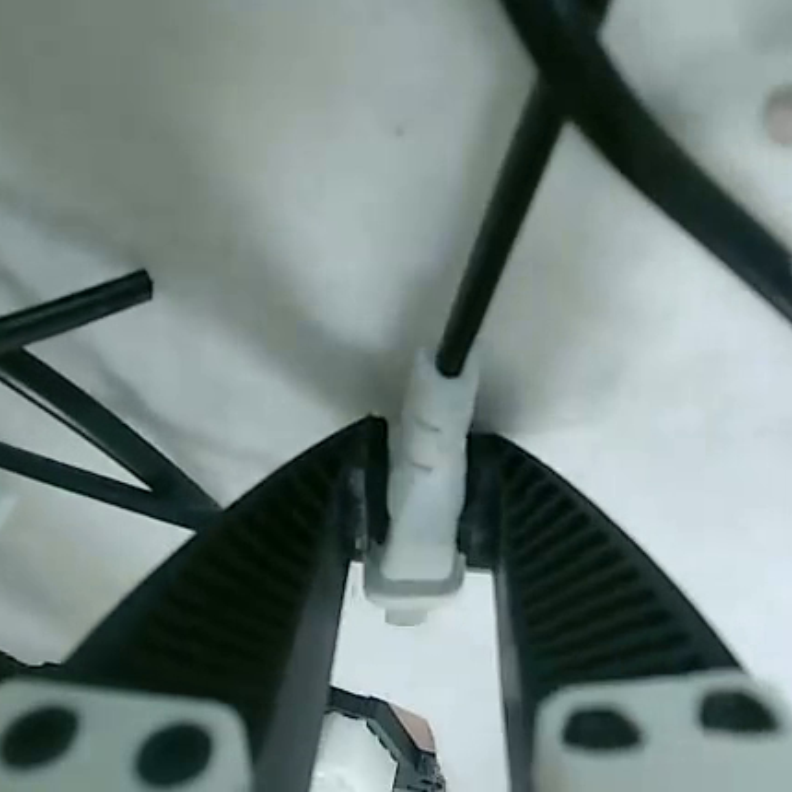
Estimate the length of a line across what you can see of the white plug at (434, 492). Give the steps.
Physical size ≈ 1.1 cm
Opposite edges: (387, 483), (462, 498)
Size in pixels = √((462 − 387)² + (498 − 483)²) = 76 px
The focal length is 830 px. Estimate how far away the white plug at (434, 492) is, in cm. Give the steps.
Depth = focal length × physical size ÷ size in pixels = 830 × 1.1 ÷ 76 = 12.0 cm
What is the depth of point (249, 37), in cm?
8.0
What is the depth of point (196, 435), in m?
0.14
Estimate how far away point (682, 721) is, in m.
0.07
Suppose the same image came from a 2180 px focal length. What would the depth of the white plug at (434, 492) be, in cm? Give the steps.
Depth = focal length × physical size ÷ size in pixels = 2180 × 1.1 ÷ 76 = 31.6 cm
